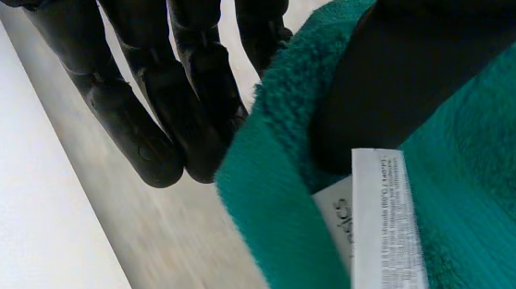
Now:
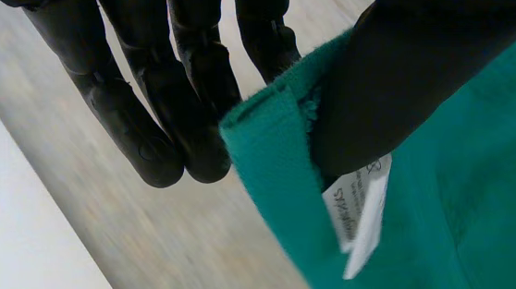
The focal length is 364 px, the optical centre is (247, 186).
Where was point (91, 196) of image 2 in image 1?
[153, 262]
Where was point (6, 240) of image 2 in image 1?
out of view
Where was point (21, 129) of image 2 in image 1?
[97, 192]
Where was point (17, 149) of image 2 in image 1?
[91, 210]
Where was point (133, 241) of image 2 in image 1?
out of view
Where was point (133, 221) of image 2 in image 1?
out of view
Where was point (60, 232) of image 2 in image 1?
out of view
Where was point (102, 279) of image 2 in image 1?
out of view
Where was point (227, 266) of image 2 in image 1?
out of view
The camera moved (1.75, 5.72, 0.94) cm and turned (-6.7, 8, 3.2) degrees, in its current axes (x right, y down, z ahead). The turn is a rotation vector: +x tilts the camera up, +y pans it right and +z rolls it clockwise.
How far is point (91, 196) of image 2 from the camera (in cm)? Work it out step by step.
In image 1: (153, 262)
Lens distortion: small
Corrected for the turn = (153, 262) rotated by (6.7, -8, -3.2) degrees = (102, 228)
Shift in y = 228 - 196 = 32 px
Pixels from centre = 228 - 186 = 42 px
Depth = (focal length × move down - pixels from centre × move ahead) / shift = (364 × 5.72 - 42 × 0.94) / 32 = (2082.08 - 39.48) / 32 = 2042.6 / 32 = 63.8 cm
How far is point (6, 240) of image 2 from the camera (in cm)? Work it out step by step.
In image 1: out of view, so can't triangulate
Depth ≈ 54.7 cm
